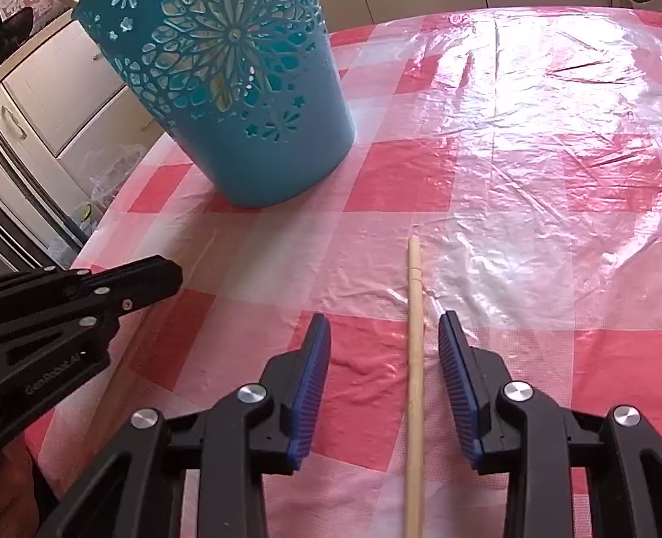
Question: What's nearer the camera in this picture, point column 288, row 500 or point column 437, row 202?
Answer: It looks like point column 288, row 500 is nearer.

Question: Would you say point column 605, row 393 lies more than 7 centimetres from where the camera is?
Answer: Yes

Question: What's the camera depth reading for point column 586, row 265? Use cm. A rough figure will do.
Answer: 12 centimetres.

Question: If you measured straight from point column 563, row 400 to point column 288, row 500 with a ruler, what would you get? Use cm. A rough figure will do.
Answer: It comes to 10 centimetres.

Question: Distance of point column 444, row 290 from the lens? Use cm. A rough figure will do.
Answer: 14 centimetres from the camera.

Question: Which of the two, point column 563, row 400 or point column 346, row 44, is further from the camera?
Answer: Probably point column 346, row 44.

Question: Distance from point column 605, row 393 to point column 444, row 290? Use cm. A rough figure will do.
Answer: The distance is about 7 centimetres.

